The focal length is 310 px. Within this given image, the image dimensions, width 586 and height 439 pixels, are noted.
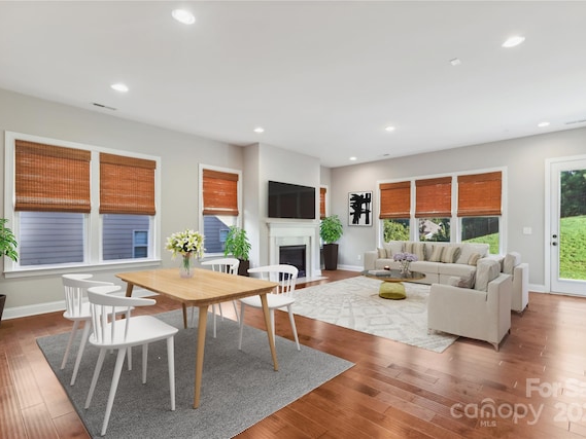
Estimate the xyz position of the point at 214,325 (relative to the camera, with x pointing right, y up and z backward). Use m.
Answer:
(-0.83, -1.13, -3.35)

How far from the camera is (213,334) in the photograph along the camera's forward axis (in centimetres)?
336

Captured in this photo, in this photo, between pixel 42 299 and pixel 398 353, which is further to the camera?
pixel 42 299

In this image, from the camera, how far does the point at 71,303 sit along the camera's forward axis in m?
2.49

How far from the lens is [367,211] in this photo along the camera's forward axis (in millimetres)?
8043

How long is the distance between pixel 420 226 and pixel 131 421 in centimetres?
665

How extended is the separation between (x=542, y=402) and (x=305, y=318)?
245 centimetres

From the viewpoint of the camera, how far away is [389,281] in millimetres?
4720

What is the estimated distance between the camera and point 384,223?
785 centimetres

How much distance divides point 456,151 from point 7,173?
7517 millimetres

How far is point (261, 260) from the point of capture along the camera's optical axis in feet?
20.1

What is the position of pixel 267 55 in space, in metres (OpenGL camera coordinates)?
(-0.24, 1.58, -3.00)

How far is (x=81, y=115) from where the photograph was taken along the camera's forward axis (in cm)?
454

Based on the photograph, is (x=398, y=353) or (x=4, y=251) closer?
(x=398, y=353)

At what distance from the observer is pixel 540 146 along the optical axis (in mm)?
5498

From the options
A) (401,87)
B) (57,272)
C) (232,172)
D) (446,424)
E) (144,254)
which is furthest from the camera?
(232,172)

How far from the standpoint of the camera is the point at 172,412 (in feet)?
6.55

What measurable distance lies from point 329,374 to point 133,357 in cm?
176

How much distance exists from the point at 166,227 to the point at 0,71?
2.78 metres

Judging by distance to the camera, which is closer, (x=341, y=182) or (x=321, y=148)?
(x=321, y=148)

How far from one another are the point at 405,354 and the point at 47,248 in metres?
4.75

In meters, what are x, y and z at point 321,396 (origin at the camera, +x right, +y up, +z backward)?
(0.20, -1.23, -2.17)

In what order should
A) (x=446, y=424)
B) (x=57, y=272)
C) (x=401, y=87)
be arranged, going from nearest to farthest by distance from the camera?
(x=446, y=424), (x=401, y=87), (x=57, y=272)
